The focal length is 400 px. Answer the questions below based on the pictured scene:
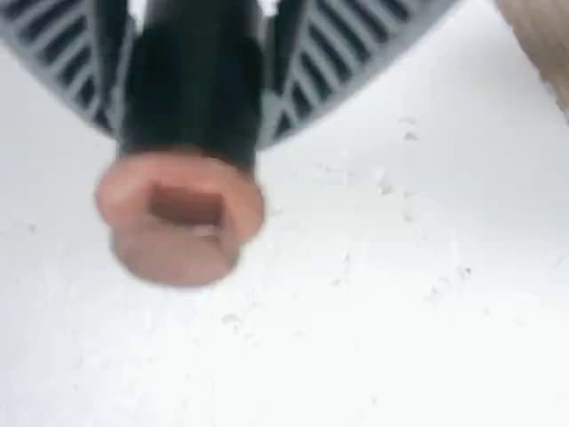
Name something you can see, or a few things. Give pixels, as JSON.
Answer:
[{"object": "sleeve", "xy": [191, 80]}, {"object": "bolt", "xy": [179, 218]}]

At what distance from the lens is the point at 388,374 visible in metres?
0.21
